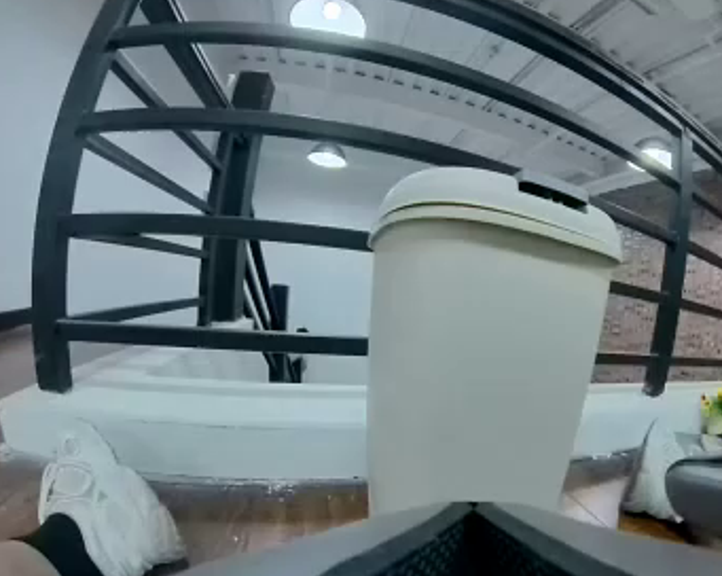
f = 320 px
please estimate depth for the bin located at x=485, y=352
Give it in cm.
Around 20.6cm.
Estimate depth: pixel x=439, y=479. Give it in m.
Around 0.213m.
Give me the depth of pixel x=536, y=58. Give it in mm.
Around 2400mm.
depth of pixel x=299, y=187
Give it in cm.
Around 414.4cm.
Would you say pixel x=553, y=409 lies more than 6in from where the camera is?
Yes.
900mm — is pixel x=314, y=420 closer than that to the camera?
Yes.
